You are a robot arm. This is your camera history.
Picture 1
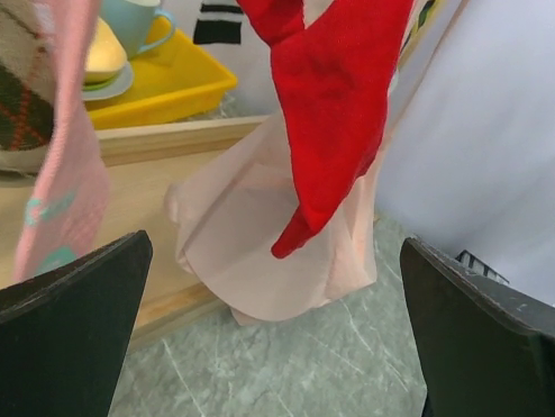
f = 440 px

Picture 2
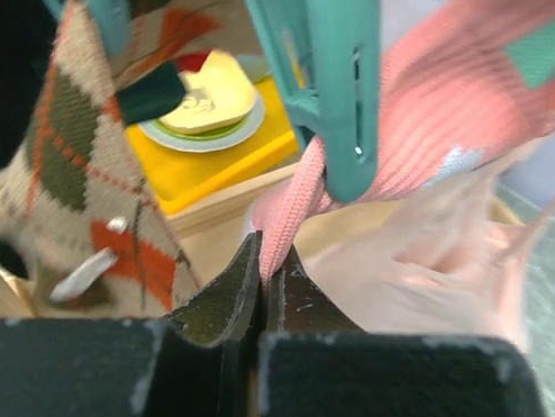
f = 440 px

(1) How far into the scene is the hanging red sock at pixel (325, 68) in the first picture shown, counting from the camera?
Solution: roughly 17.1 cm
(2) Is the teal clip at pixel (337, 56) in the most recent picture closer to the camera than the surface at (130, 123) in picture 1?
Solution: yes
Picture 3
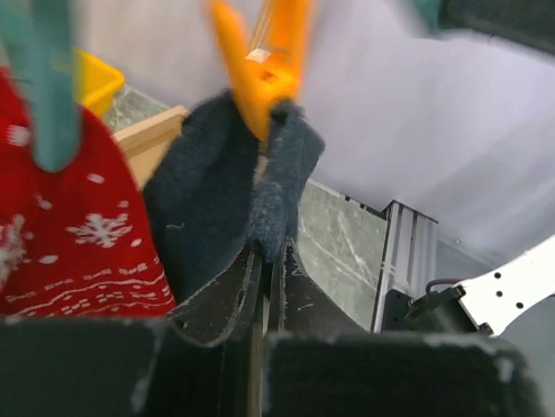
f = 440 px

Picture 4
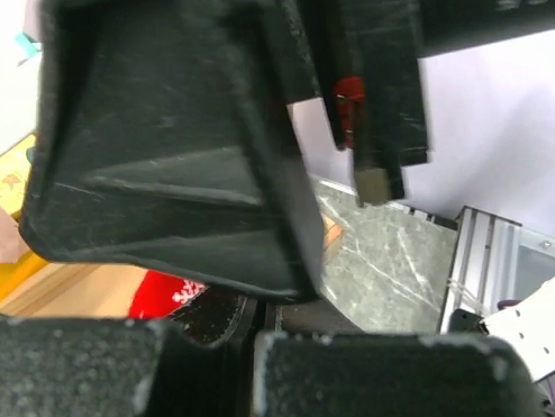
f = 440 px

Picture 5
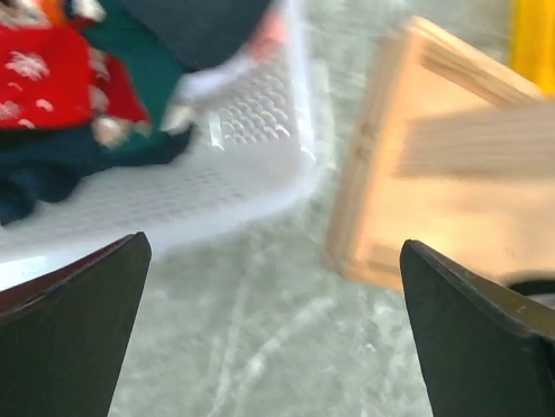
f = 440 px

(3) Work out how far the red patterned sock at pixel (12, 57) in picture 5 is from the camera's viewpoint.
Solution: roughly 23.5 cm
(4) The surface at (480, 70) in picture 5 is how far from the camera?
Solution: roughly 41.4 cm
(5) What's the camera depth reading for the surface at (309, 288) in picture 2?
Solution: roughly 9.8 cm
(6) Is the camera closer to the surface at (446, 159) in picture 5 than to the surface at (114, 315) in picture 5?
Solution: no
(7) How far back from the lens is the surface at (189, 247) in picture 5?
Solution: roughly 36.8 cm
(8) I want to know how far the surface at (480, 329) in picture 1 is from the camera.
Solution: roughly 8.7 cm
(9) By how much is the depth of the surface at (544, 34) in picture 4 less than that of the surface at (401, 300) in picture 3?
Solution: 16.1 cm
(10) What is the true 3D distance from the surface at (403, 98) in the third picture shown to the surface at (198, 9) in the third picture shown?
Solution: roughly 33.5 cm
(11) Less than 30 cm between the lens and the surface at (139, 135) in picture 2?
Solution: no
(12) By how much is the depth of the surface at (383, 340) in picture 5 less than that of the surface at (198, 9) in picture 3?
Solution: 19.9 cm
